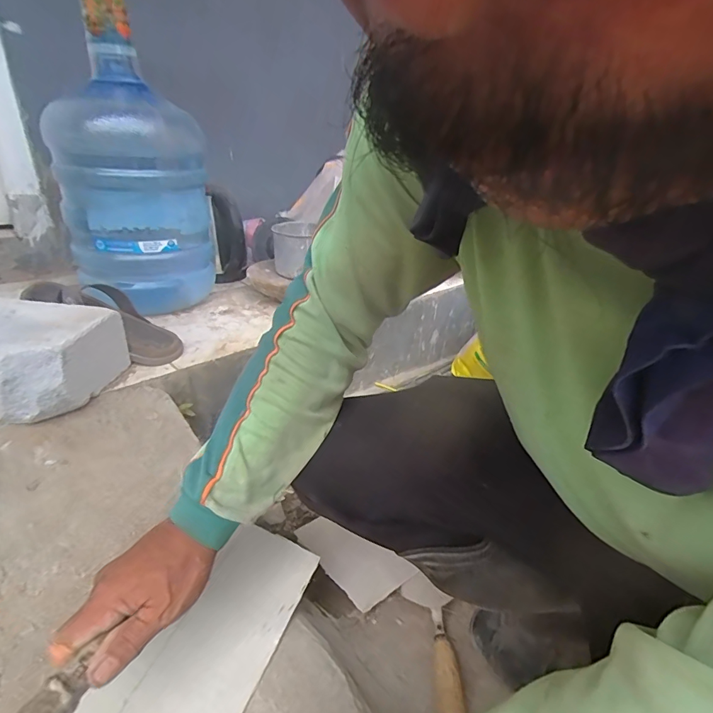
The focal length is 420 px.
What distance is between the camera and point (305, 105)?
1338 mm

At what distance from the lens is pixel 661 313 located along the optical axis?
135 millimetres

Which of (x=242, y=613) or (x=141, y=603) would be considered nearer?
(x=141, y=603)

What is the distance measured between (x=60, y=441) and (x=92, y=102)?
53.4 centimetres

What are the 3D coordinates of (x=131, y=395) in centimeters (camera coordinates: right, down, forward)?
(-33.1, 5.8, 62.4)

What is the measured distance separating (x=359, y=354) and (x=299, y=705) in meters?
0.35

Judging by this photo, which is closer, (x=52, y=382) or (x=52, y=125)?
(x=52, y=382)

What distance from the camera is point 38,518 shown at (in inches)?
18.40

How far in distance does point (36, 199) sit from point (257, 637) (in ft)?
3.42

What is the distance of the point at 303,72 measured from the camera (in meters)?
1.30

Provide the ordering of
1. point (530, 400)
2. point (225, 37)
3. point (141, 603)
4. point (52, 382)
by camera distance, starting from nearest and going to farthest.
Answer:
point (530, 400) → point (141, 603) → point (52, 382) → point (225, 37)

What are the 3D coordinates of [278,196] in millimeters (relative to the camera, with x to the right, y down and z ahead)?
(-247, -507, 1346)

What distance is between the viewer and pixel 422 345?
113.3 centimetres

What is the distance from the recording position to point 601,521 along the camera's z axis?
237 mm

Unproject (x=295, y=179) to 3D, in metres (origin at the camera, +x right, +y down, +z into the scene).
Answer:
(-0.197, -0.572, 1.374)

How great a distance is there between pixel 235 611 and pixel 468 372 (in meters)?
0.80

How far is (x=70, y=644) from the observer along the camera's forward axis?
315 millimetres

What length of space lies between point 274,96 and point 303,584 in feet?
4.29

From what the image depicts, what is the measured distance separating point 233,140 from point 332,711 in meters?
1.27

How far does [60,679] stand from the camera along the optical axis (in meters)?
0.30

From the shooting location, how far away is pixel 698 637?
5.48 inches

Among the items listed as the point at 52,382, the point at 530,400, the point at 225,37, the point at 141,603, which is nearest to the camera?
the point at 530,400

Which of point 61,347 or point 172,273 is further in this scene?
point 172,273
